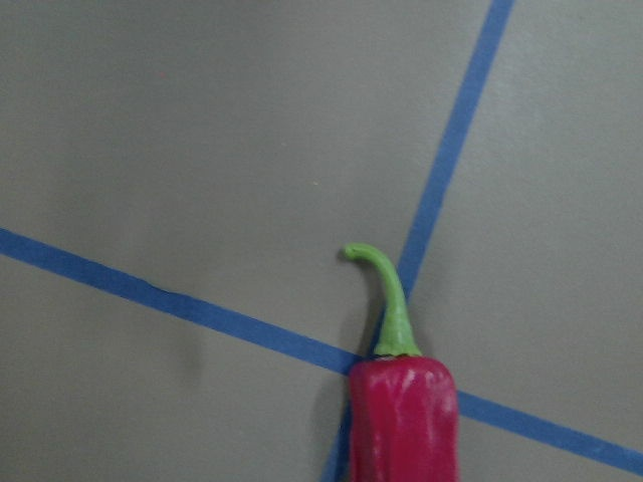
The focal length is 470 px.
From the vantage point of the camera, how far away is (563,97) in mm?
211

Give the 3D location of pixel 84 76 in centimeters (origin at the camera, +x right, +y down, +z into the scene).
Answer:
(-10.0, -7.0, 19.7)

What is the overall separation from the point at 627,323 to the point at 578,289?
0.028m

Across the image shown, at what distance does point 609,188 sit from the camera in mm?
211

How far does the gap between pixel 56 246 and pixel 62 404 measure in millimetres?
65

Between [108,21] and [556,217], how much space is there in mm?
213

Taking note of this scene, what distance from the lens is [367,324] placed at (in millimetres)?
202

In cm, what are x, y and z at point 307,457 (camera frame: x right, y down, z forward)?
(-0.6, 9.1, 19.8)

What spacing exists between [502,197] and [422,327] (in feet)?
0.224

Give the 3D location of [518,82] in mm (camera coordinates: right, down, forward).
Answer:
(89, -72, 210)

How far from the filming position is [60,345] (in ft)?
0.633

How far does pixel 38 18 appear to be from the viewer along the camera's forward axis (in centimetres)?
19.6

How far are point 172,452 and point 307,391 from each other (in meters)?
0.062

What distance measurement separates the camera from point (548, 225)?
20.9 cm

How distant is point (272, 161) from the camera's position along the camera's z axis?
0.201m

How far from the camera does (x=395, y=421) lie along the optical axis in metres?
0.169

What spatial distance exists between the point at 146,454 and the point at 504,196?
7.47 inches

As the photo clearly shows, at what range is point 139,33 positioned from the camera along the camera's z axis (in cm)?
19.9
